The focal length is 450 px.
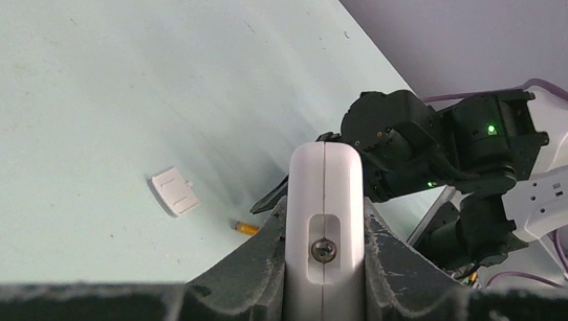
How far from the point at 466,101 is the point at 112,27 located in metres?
0.415

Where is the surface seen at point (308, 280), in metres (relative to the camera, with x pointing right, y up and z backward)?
(0.005, -0.024, -0.089)

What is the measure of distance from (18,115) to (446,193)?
603mm

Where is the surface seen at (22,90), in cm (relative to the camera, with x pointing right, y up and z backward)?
(-25.4, 6.9, -46.7)

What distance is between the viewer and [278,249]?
0.335 ft

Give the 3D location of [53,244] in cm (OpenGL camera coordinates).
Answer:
(-19.9, -7.3, -41.8)

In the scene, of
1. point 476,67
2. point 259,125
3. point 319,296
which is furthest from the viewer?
point 476,67

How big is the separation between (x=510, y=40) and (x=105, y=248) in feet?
2.274

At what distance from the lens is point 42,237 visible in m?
0.416

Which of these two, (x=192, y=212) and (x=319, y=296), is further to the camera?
(x=192, y=212)

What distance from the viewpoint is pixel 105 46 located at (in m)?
0.539

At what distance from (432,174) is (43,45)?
423 mm

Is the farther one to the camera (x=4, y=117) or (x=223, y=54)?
(x=223, y=54)

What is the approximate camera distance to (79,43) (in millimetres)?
523

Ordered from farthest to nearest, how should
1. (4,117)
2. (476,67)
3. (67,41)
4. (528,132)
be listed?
(476,67) > (67,41) > (4,117) > (528,132)

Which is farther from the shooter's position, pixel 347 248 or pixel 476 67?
pixel 476 67

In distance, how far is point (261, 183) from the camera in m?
0.559

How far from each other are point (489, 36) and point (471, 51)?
0.146 feet

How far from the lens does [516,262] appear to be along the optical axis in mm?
733

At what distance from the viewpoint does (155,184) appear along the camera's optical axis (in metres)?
0.487

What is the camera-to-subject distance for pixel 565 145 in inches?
14.08

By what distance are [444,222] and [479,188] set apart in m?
0.305

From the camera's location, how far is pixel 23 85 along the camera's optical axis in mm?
470
